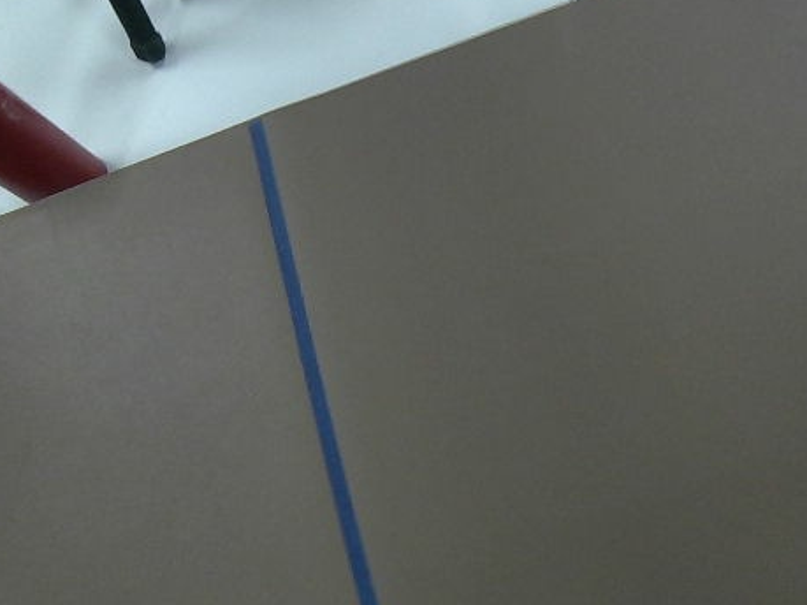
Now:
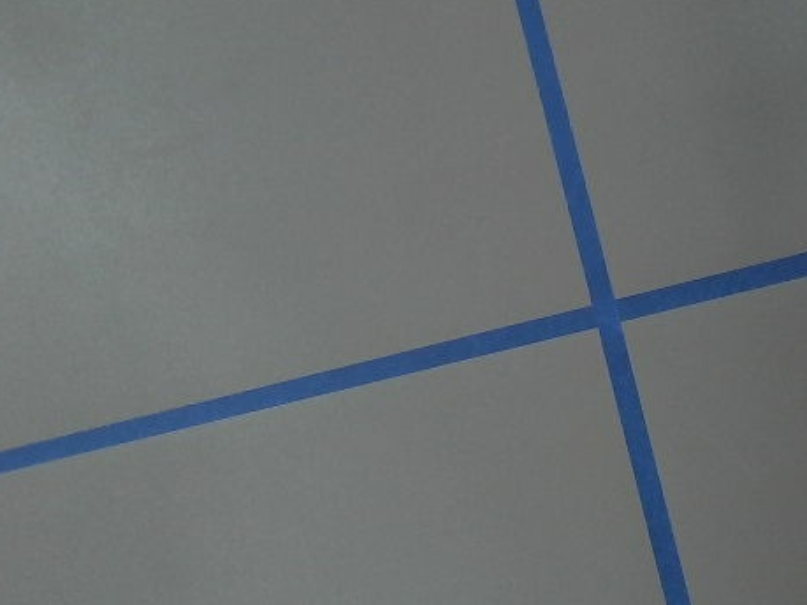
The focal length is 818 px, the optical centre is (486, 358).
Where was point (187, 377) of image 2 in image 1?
out of view
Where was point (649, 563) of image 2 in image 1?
out of view
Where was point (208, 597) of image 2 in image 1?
out of view
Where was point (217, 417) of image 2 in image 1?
out of view
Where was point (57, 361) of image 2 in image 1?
out of view
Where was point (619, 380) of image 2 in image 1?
out of view
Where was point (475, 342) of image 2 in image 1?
out of view
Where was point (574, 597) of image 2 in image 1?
out of view
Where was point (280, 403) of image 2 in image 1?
out of view
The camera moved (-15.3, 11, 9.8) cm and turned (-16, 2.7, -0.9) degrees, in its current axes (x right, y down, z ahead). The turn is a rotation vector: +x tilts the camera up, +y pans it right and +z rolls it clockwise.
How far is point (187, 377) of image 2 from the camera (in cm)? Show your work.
Match in image 1: out of view, so can't triangulate
Depth ≈ 37.5 cm
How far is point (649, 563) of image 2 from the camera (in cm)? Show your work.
Match in image 1: out of view, so can't triangulate
Depth ≈ 34.8 cm
